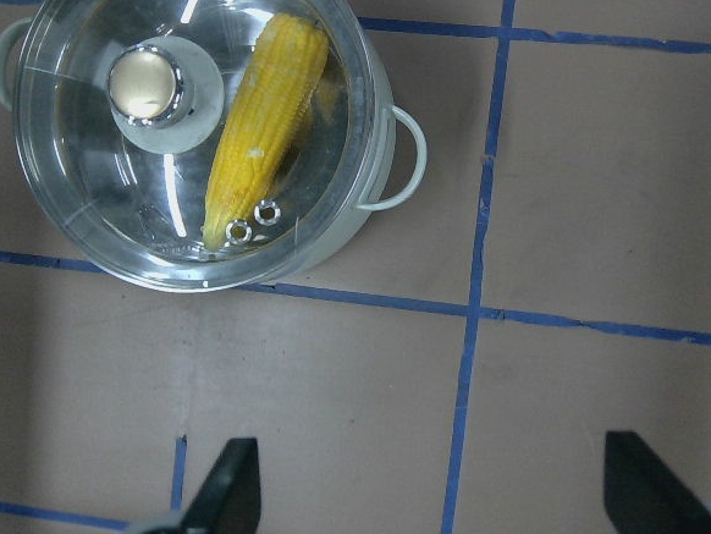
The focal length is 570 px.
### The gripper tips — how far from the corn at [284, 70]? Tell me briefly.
Straight-line range from the fingertips to the corn at [284, 70]: 30.6 centimetres.

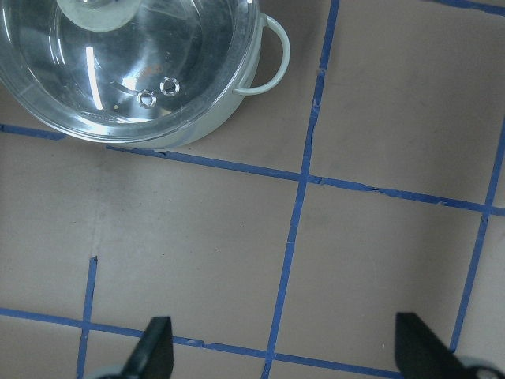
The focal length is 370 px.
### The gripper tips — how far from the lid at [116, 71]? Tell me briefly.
Straight-line range from the fingertips to the lid at [116, 71]: 32.6 centimetres.

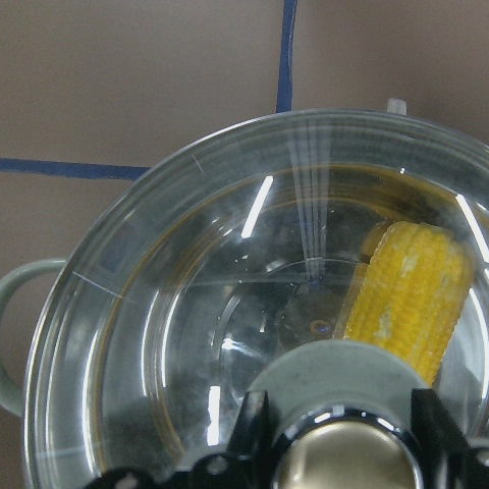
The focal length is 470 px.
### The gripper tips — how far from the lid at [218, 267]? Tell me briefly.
Straight-line range from the fingertips to the lid at [218, 267]: 11.7 centimetres.

